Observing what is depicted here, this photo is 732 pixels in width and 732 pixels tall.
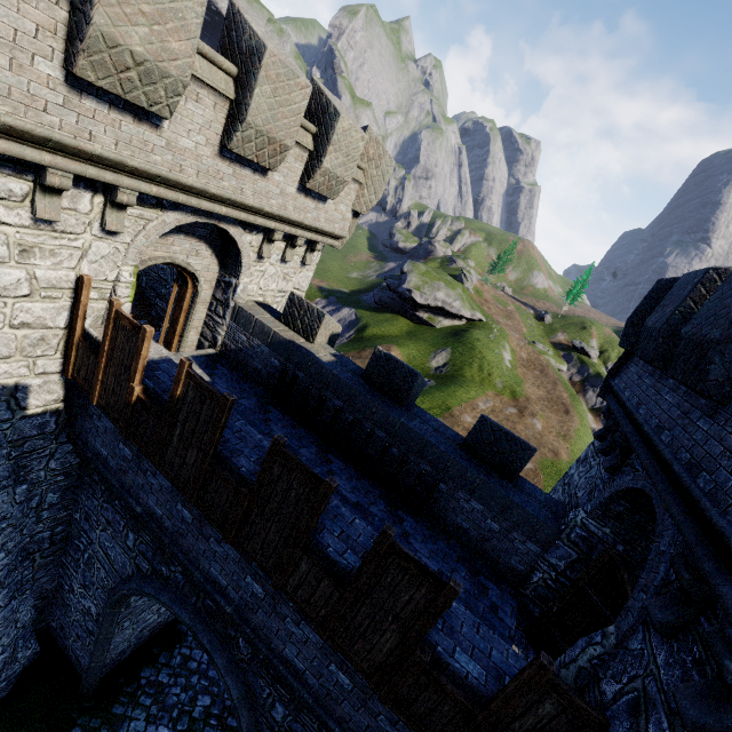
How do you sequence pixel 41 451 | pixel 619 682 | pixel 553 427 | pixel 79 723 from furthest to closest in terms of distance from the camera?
pixel 553 427 → pixel 79 723 → pixel 41 451 → pixel 619 682

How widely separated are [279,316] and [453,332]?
130 feet

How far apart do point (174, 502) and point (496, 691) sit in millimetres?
5882

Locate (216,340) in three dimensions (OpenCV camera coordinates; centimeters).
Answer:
(-440, -76, 1080)

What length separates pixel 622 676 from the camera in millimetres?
3883

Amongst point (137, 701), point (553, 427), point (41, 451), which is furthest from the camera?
point (553, 427)

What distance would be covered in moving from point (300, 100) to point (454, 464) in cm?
826

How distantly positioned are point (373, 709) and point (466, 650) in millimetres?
1775

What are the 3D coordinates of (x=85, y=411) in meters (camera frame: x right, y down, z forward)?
(-5.99, 0.96, 7.81)

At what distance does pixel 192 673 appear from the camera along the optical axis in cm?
1234

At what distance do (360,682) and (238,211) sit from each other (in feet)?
30.3

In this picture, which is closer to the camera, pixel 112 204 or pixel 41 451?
pixel 112 204

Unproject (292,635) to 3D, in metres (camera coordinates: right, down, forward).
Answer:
(-1.19, 4.34, 5.89)

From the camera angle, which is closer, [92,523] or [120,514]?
[120,514]

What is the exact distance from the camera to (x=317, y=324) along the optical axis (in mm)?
9914

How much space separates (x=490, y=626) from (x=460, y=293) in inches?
1903

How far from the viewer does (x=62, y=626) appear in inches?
439

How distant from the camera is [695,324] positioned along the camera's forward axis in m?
5.02

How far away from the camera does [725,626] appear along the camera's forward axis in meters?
2.75

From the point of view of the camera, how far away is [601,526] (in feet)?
22.6

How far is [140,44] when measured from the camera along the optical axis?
16.1ft

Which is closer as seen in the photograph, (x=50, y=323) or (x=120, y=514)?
(x=50, y=323)

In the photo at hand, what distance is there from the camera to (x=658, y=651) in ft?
12.0
